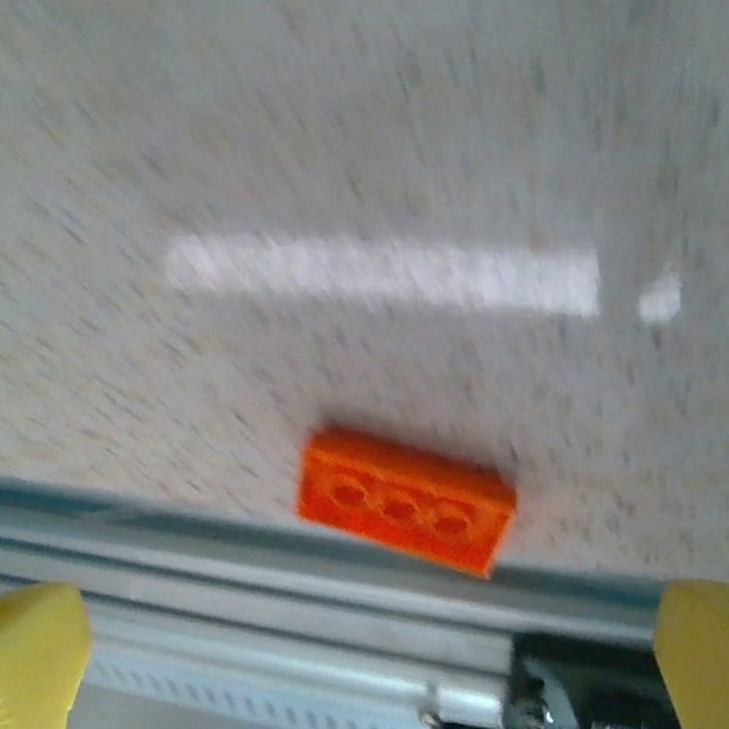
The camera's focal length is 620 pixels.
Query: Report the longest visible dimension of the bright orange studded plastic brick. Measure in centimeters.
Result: 6 centimeters
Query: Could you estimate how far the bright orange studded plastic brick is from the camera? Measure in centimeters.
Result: 18 centimeters
